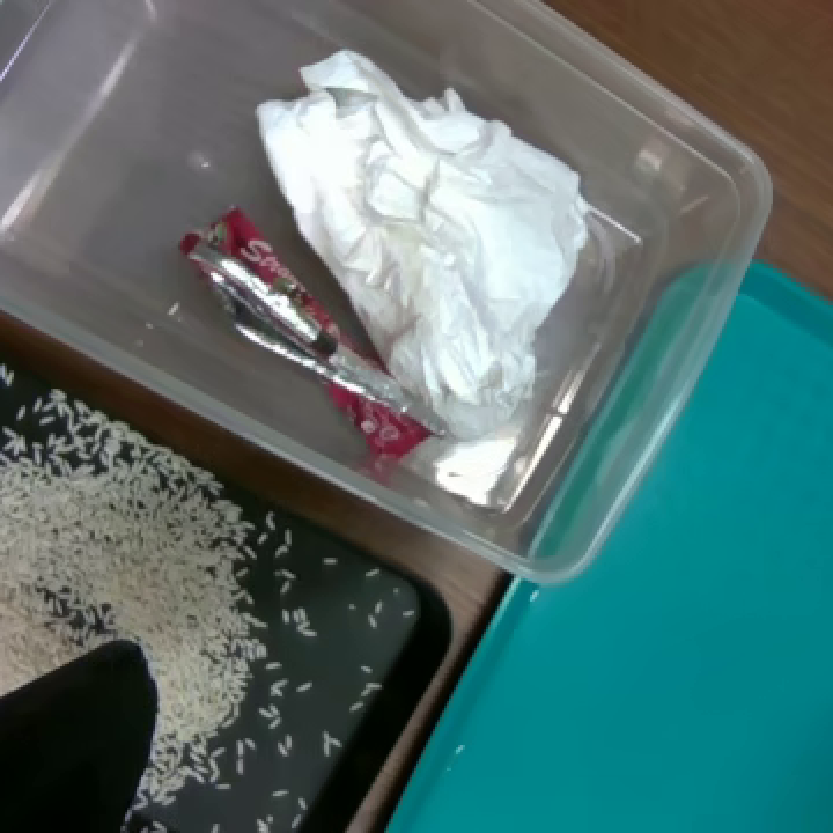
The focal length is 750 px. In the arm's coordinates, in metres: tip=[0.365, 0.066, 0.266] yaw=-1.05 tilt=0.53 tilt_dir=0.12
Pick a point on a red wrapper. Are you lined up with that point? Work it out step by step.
Red wrapper: pixel (392, 431)
Spot straight below the gripper: (404, 525)
Gap right in the picture ≈ 0.000 m
Gap up in the picture ≈ 0.034 m
Picture right, in the arm's axes = (cos(yaw), sin(yaw)) = (cos(-1.05), sin(-1.05)) = (0.498, -0.867)
Picture up, in the arm's axes = (-sin(yaw), cos(yaw)) = (0.867, 0.498)
Move = gap right × picture right + gap up × picture up = 0.000 × (0.498, -0.867) + 0.034 × (0.867, 0.498) = (0.029, 0.017) m
New position = tip + move = (0.365, 0.066) + (0.029, 0.017) = (0.394, 0.083) m
Length of the move = √(0.029² + 0.017²) = 0.034 m
Lined up (within 0.02 m)? 0.034 ≥ 0.02, so no
